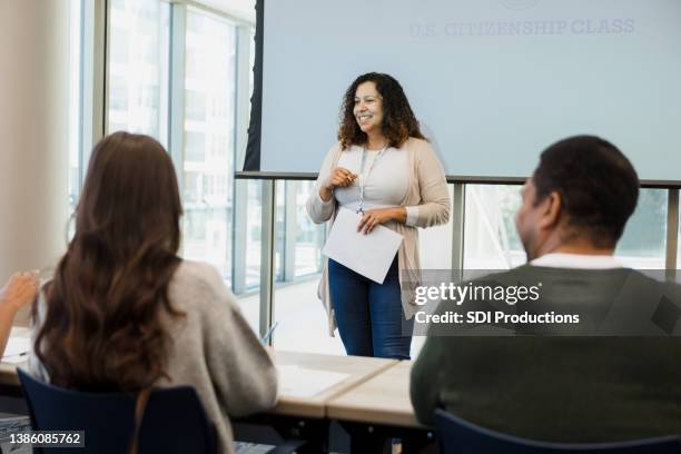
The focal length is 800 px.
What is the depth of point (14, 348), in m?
2.238
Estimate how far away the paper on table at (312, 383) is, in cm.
189.6
